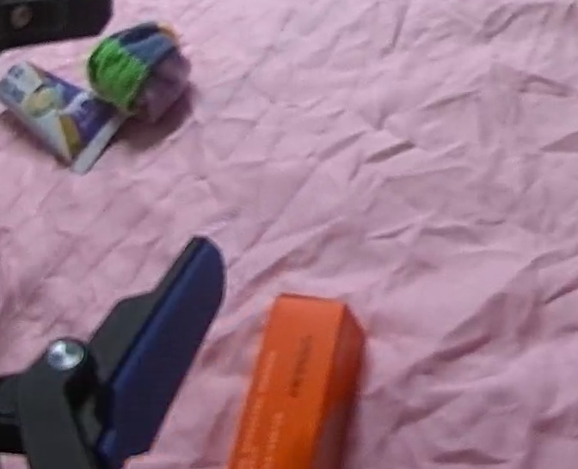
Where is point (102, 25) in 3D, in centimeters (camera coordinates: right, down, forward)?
(-6.2, -6.1, 15.1)

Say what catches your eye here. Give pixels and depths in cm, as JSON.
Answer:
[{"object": "pink-covered table", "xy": [492, 103], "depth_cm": 21.6}, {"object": "orange box", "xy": [290, 442], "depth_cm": 14.2}]

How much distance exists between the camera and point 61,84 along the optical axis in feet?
0.96

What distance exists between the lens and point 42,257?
23.9cm

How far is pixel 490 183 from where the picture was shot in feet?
0.64

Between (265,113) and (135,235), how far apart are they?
8.6 cm

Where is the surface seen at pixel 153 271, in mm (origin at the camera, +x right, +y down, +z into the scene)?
(-57, 17, 218)

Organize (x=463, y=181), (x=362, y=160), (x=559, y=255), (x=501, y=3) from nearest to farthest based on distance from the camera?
(x=559, y=255)
(x=463, y=181)
(x=362, y=160)
(x=501, y=3)

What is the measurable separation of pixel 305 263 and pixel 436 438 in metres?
0.08

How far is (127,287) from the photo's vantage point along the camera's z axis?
21.7 cm

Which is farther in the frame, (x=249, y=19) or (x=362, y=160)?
(x=249, y=19)

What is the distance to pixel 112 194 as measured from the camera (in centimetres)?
25.1

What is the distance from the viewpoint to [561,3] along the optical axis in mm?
233

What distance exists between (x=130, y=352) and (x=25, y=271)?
0.594ft

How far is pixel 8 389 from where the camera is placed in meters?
0.08

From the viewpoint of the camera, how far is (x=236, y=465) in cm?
14.2

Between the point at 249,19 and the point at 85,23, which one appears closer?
the point at 85,23

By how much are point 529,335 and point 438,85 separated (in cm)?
12.8
